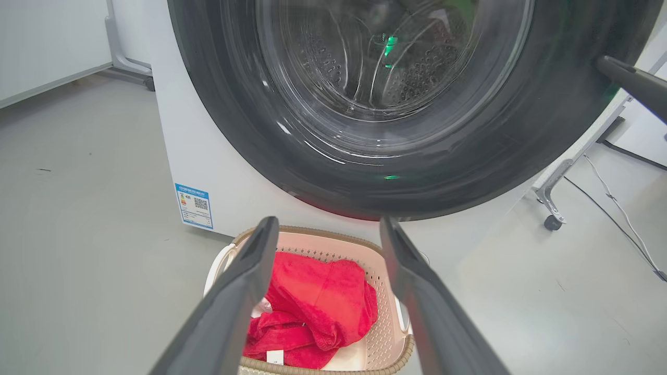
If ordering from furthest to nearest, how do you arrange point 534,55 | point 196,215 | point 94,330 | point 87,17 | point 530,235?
point 530,235, point 87,17, point 196,215, point 94,330, point 534,55

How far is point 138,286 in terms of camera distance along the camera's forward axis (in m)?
0.40

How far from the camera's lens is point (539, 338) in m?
0.64

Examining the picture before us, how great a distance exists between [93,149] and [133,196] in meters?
0.18

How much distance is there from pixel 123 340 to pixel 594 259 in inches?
62.13

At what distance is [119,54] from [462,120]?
1204 mm

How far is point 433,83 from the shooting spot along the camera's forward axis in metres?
0.34

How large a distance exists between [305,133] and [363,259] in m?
0.24

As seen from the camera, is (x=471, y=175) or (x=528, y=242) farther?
(x=528, y=242)

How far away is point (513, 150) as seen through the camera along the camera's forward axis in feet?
1.00

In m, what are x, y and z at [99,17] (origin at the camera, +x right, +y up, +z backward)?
(-0.794, 0.612, -0.788)

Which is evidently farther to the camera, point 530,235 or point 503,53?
point 530,235

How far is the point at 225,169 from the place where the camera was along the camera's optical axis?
428mm

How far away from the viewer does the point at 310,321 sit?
35.3cm

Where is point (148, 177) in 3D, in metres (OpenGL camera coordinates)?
(-0.435, 0.050, -0.576)

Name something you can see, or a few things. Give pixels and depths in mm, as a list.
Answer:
- blue label sticker [195,206]: 498 mm
- large white front-loading washing machine [208,156]: 418 mm

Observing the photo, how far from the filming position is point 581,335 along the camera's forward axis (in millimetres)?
711

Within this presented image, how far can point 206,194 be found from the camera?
471mm
